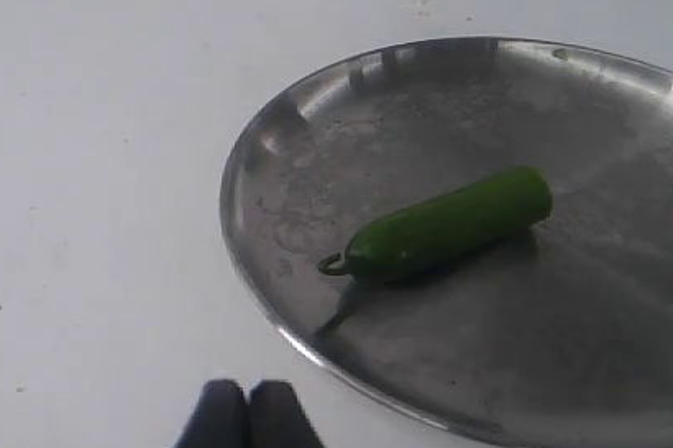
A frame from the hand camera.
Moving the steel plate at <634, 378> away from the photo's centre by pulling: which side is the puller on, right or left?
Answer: right
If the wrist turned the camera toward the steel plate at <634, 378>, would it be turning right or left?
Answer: right
